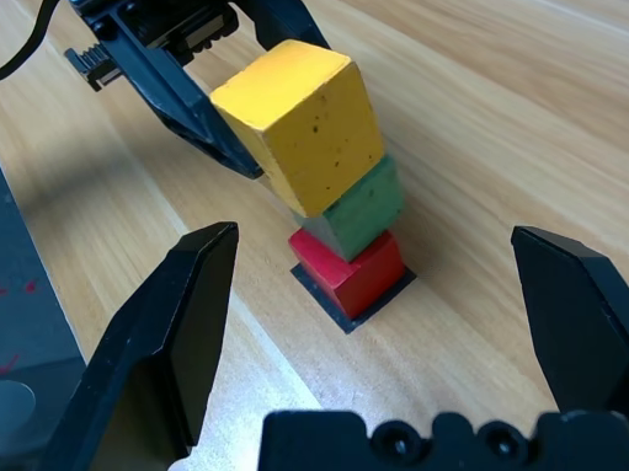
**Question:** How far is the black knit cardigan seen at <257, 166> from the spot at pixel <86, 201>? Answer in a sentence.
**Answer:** The camera can't see the black knit cardigan from here.

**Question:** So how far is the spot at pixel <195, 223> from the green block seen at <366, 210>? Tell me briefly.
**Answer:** approx 14.4 cm

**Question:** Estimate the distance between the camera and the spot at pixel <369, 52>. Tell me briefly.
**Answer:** Somewhere near 37.0 cm.

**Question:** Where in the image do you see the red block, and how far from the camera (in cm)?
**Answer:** <351, 272>, 22.8 cm

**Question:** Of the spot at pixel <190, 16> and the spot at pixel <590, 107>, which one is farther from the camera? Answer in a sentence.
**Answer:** The spot at pixel <590, 107> is farther.

